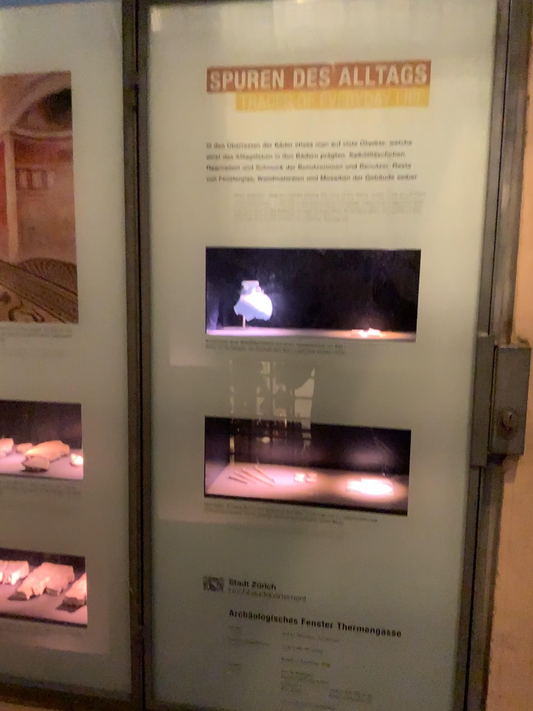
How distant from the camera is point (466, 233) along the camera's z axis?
949 millimetres

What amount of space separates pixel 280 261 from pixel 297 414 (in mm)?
266

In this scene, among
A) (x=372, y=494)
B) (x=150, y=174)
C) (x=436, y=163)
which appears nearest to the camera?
(x=436, y=163)

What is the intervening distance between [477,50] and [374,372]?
1.74 feet

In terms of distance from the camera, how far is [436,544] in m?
1.02

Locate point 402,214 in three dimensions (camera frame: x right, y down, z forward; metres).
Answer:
(0.22, -0.22, 0.96)

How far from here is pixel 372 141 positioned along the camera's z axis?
96 centimetres

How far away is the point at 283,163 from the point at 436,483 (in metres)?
0.60

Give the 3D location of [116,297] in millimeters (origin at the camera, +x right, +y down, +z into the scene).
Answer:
(-271, -92, 1079)

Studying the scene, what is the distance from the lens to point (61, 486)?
1148 mm

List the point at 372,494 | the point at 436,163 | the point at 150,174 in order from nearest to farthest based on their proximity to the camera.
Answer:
the point at 436,163 → the point at 150,174 → the point at 372,494

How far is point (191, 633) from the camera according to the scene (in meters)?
1.12

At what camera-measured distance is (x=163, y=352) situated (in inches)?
41.8

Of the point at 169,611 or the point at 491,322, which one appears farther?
the point at 169,611

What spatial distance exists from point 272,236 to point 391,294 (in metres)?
0.22

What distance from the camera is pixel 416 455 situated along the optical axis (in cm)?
101

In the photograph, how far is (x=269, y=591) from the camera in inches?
42.7

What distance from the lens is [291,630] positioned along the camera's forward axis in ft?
3.56

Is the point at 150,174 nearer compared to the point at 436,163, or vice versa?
the point at 436,163

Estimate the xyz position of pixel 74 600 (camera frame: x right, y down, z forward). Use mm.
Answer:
(-387, 512, 1203)

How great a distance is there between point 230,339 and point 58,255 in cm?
36

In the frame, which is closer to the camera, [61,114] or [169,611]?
[61,114]

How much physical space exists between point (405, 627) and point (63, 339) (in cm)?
81
